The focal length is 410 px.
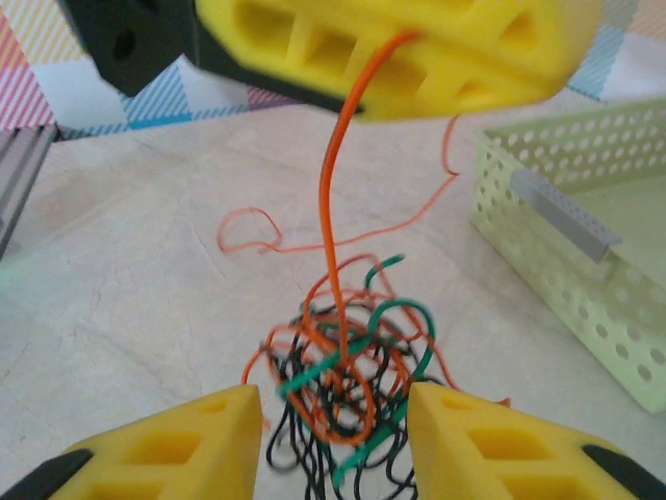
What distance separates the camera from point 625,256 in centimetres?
19.7

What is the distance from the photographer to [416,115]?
0.252 ft

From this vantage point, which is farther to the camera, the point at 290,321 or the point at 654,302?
the point at 290,321

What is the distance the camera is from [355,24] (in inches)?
2.42

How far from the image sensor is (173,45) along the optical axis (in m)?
0.098

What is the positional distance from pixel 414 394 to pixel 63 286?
315mm

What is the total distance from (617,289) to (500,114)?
377 millimetres

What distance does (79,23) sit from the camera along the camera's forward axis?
0.256ft

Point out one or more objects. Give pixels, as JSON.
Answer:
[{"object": "cables", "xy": [354, 385]}]

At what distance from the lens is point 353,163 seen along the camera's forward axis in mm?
442

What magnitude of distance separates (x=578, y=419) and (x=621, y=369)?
0.130 ft

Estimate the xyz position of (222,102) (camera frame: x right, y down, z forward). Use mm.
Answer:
(-155, -218, 598)

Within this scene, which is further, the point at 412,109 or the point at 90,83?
the point at 90,83

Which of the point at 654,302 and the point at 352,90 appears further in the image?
the point at 654,302

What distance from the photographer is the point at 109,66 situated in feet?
0.291

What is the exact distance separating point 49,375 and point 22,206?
0.748 feet

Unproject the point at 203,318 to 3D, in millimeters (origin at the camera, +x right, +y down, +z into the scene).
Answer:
(-87, 46, 284)

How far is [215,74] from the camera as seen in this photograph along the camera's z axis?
0.078 m
